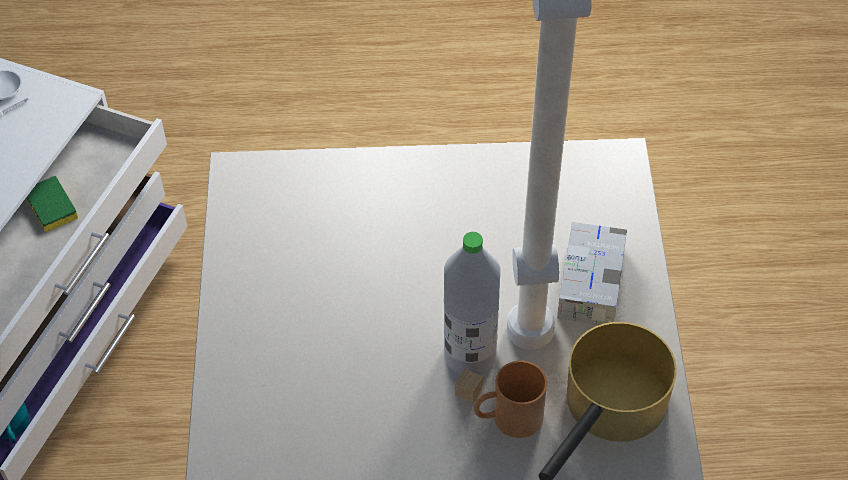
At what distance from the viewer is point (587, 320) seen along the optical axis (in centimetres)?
245.6

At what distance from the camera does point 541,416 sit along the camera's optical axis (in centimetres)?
231.1

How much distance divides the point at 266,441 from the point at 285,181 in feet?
1.794

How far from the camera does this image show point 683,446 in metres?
2.313

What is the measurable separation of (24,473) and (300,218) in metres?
0.990

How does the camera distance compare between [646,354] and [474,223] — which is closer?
[646,354]

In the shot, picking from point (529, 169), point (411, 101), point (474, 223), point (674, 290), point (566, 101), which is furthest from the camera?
point (411, 101)

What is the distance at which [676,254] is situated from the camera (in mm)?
3478

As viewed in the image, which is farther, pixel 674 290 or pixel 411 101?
pixel 411 101

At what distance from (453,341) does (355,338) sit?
7.76 inches

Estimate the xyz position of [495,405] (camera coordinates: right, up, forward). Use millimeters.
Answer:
(114, -263, 2306)

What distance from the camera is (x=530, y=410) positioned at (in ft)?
7.430

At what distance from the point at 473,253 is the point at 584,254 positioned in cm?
35.6

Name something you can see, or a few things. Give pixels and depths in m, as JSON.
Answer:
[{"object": "box", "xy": [592, 273], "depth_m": 2.453}, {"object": "mug", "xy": [517, 389], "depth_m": 2.357}]

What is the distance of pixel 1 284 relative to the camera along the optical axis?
295.1 centimetres

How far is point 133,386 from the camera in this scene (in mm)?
3266

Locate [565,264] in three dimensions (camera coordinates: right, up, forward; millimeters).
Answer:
(241, -42, 2466)

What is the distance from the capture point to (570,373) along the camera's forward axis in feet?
7.505
